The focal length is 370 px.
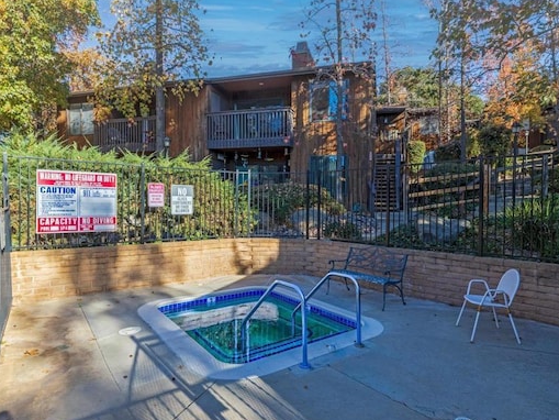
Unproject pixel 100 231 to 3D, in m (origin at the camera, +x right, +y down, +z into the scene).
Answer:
(-3.48, 0.42, 7.43)

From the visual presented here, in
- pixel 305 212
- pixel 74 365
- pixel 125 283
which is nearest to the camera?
pixel 74 365

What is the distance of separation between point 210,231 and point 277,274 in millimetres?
1924

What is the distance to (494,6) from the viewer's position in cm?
726

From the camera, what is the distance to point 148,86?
612 inches

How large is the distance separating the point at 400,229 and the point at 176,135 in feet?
42.4

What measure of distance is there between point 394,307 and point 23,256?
255 inches

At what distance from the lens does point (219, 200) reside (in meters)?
9.19

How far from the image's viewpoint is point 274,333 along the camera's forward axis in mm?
5871

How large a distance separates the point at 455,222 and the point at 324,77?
29.8 ft

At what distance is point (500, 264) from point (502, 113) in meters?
12.0

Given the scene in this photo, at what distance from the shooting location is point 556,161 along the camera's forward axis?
6.30 meters

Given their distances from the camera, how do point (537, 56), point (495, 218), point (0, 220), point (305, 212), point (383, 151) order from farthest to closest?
point (383, 151) > point (537, 56) > point (305, 212) > point (495, 218) > point (0, 220)

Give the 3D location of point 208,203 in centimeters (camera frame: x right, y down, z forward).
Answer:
(-170, -14, 904)

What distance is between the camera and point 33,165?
702 cm

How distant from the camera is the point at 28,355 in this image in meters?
4.42

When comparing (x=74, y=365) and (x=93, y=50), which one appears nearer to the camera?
(x=74, y=365)

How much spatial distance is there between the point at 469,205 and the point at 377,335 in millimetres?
5154

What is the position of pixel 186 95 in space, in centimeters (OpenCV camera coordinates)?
(-421, -520, 1719)

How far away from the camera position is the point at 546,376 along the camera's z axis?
3.67 meters

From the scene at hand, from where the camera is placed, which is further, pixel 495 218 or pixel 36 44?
pixel 36 44

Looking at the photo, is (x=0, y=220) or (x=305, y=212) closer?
(x=0, y=220)

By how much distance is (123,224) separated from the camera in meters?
7.93
